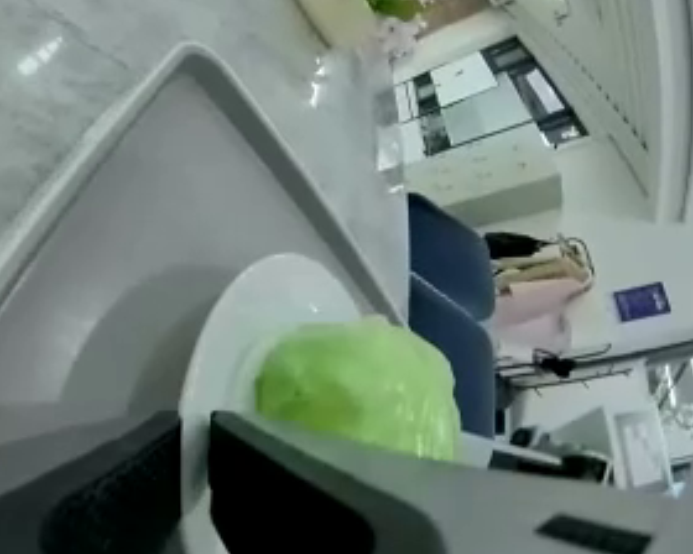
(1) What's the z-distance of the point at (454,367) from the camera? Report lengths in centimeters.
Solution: 52.9
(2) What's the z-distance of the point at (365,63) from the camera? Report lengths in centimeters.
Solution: 66.0
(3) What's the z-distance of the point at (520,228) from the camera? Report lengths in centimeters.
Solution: 407.9
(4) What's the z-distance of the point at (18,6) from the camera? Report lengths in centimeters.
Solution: 9.5
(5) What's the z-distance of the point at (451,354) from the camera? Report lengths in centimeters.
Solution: 54.1
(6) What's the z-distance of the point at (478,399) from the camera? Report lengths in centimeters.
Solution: 50.8
